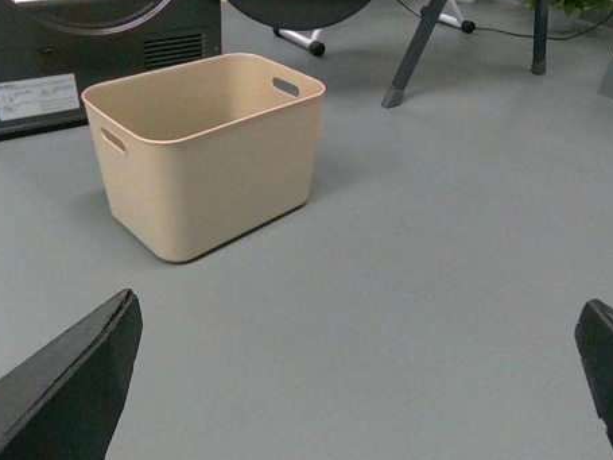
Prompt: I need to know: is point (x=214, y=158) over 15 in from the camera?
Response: yes

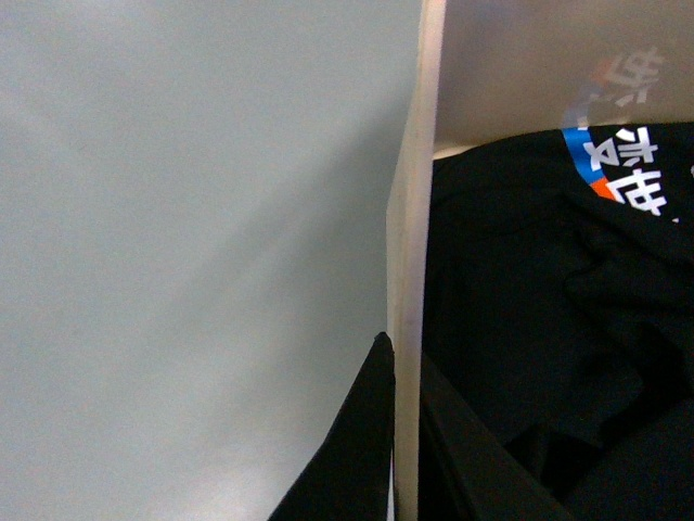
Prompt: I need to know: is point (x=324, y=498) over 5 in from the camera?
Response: no

